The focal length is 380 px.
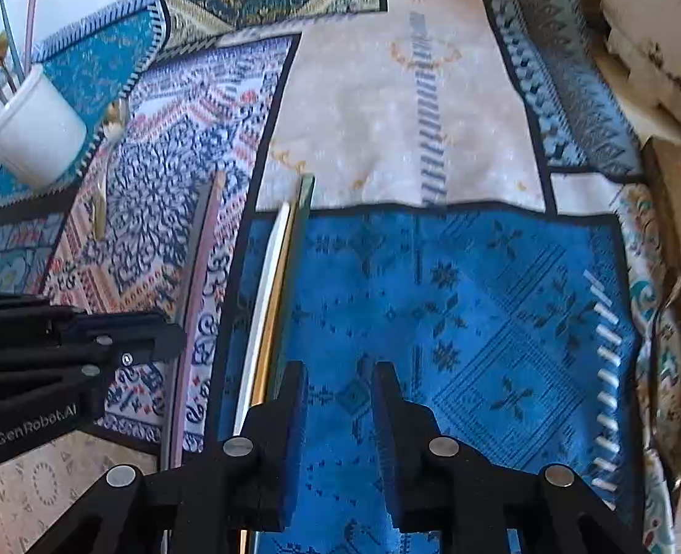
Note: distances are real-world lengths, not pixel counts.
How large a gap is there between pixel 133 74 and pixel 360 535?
439mm

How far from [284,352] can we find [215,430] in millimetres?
51

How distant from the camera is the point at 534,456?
136 millimetres

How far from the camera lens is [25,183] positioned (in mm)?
261

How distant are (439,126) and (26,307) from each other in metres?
0.25

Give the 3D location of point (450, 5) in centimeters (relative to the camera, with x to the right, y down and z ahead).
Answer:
(10.0, -24.5, 26.9)

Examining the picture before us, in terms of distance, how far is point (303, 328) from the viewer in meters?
0.18

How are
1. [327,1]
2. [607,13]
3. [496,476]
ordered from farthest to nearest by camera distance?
[327,1], [607,13], [496,476]

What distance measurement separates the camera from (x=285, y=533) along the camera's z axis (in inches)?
5.50

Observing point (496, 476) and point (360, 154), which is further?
point (360, 154)

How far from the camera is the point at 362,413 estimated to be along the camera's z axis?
157mm

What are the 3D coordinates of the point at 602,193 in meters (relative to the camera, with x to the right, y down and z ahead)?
(0.150, -0.048, 0.177)

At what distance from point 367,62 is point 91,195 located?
236 millimetres

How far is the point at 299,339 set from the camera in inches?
6.91

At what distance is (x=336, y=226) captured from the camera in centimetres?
19.6

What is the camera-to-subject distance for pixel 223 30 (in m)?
0.32

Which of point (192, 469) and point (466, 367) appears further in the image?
point (466, 367)

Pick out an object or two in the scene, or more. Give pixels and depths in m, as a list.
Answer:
- cup [34, 127]: 0.224 m
